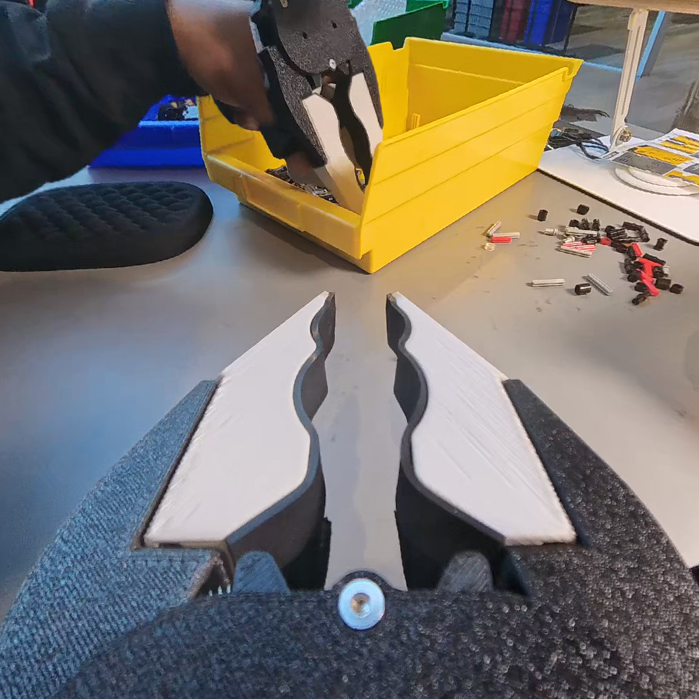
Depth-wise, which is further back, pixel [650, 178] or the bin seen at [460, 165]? pixel [650, 178]
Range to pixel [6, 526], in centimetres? 19.8
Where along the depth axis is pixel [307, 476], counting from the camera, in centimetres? 7.3
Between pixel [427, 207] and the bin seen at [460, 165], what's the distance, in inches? 1.7
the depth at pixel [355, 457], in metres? 0.211
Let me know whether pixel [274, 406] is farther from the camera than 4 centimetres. Yes
